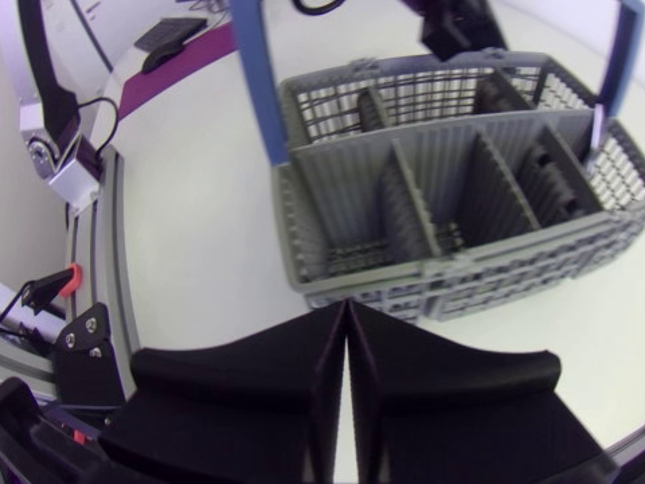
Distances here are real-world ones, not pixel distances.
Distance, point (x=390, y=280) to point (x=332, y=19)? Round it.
60 cm
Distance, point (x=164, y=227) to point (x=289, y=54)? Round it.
35 cm
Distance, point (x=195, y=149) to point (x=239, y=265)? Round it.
19 cm
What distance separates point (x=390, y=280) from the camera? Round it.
13 cm
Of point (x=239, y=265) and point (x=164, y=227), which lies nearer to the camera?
Point (x=239, y=265)
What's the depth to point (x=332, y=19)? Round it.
50 cm
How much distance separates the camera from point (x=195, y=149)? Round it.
36 cm
